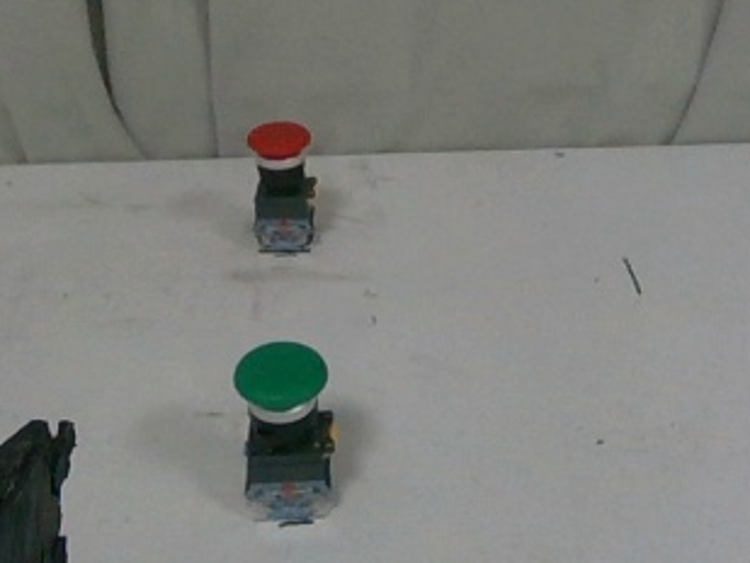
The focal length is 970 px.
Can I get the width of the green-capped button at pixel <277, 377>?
3.7 cm
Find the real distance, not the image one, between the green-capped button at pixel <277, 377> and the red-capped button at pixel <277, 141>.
21.1 cm
